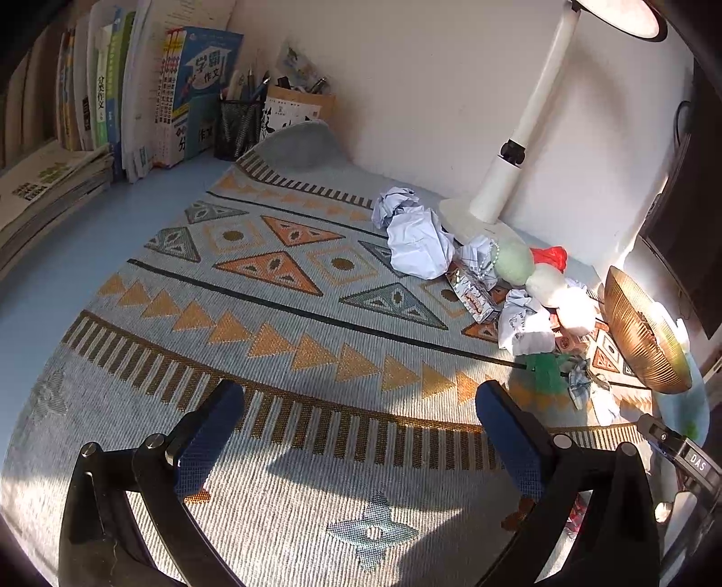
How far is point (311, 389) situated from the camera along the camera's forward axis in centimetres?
14.3

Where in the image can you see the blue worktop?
(68,271)

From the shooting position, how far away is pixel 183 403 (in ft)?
0.374

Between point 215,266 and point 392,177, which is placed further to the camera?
point 392,177

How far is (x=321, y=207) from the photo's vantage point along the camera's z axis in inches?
11.35

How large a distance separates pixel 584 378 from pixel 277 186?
15.39 inches

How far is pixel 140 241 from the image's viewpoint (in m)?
0.180

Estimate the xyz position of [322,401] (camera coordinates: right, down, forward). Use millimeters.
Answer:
(-19, 53, 140)

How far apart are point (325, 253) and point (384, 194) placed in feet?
0.292

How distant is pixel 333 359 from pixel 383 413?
43mm

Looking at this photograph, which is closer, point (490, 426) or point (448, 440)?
point (490, 426)

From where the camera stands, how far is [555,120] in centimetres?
29.0

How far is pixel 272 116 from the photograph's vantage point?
0.941 feet

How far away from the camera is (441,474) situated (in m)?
0.123

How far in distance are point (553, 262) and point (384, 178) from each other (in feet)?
0.944

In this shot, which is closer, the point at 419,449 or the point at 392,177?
the point at 419,449

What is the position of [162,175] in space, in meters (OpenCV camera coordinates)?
(-0.258, -0.166, 0.270)

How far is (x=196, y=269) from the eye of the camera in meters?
0.180
